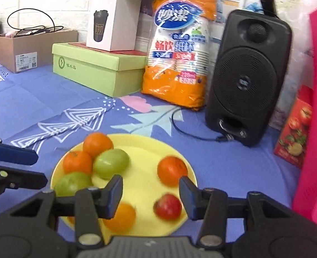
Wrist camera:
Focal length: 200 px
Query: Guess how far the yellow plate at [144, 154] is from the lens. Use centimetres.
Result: 30.4 centimeters
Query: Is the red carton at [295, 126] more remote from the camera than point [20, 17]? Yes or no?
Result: no
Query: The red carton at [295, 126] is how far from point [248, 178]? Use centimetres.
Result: 12.3 centimeters
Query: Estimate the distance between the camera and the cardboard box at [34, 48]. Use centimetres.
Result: 54.6 centimeters
